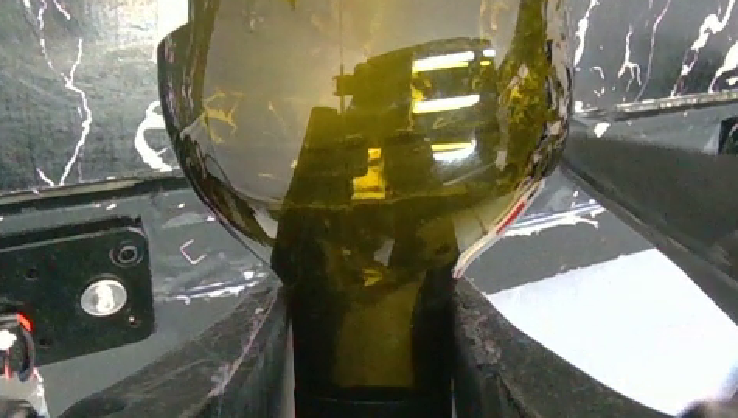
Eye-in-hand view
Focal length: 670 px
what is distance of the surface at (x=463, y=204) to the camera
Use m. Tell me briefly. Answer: The distance from the camera to the surface at (x=463, y=204) is 0.108 m.
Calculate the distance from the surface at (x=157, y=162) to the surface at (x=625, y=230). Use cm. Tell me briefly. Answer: Taking depth into account, the surface at (x=157, y=162) and the surface at (x=625, y=230) are 34.4 cm apart.
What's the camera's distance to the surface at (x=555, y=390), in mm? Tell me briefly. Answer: Measured from the camera, the surface at (x=555, y=390) is 81 mm away.
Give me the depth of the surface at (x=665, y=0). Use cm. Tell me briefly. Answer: The camera is separated from the surface at (x=665, y=0) by 39.0 cm.
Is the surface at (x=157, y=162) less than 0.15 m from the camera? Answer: Nope.
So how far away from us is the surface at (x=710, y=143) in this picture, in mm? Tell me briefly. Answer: From the lens, the surface at (x=710, y=143) is about 485 mm away.
